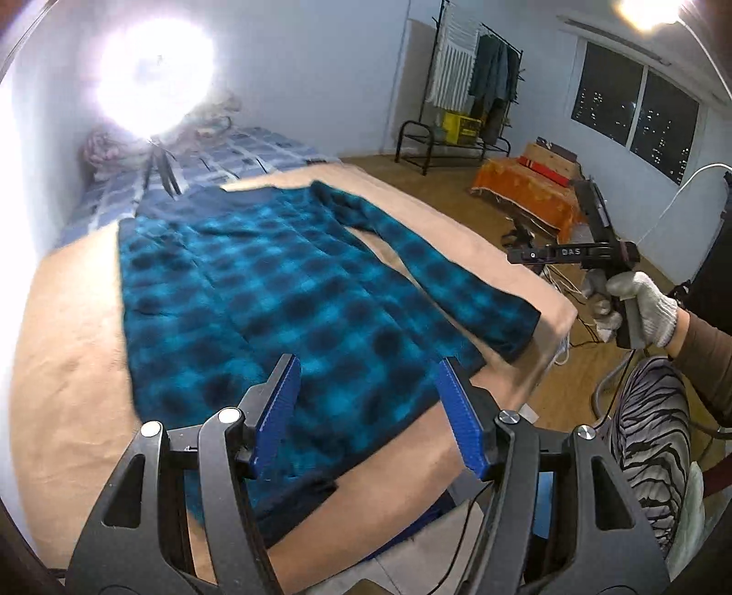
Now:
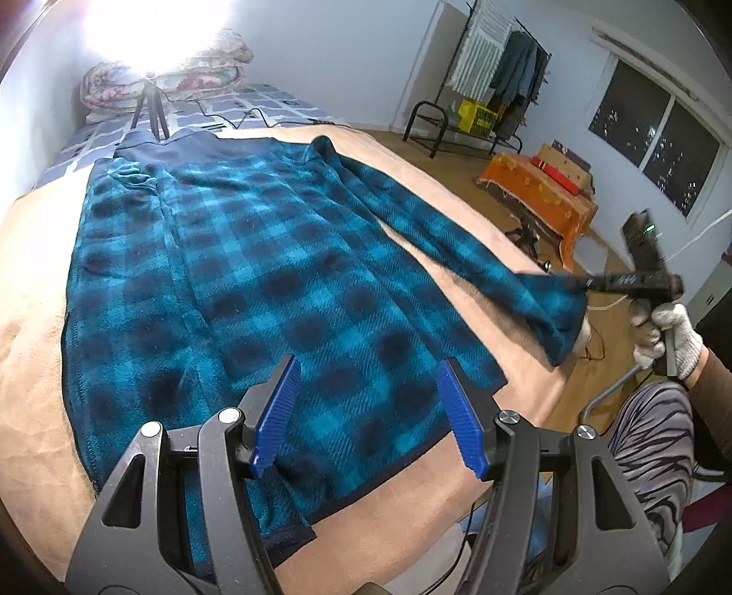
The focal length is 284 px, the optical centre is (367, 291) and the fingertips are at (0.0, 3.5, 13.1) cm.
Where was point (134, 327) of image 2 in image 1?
[190, 348]
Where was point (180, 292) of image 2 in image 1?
[222, 321]
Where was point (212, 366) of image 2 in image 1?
[255, 368]
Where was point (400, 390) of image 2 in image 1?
[395, 373]
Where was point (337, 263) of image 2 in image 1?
[339, 287]
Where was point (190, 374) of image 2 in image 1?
[238, 376]
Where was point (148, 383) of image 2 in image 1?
[207, 385]
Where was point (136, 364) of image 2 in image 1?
[195, 374]
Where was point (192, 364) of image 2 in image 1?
[239, 369]
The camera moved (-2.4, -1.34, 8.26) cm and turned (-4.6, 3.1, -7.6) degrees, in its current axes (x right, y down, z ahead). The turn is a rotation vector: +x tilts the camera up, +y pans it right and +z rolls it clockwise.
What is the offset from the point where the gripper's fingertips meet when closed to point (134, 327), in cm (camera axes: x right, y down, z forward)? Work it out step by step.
In image 1: (190, 348)
Lens distortion: too large to triangulate
Estimated depth ≈ 16.4 cm
Right of the camera ≈ -18.1 cm
Down from the camera ≈ 2.8 cm
Offset = (right, down, depth) - fingertips = (-18.1, 2.8, 16.4) - (0.0, 3.5, 13.1) = (-18.1, -0.7, 3.3) cm
Between the fingers? no
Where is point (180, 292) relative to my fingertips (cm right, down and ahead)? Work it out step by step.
In image 1: (222, 321)
Lens distortion: too large to triangulate
Estimated depth ≈ 20.3 cm
Right of the camera ≈ -15.8 cm
Down from the camera ≈ 0.1 cm
Offset = (right, down, depth) - fingertips = (-15.8, 0.1, 20.3) - (0.0, 3.5, 13.1) = (-15.8, -3.4, 7.2) cm
Between the fingers? no
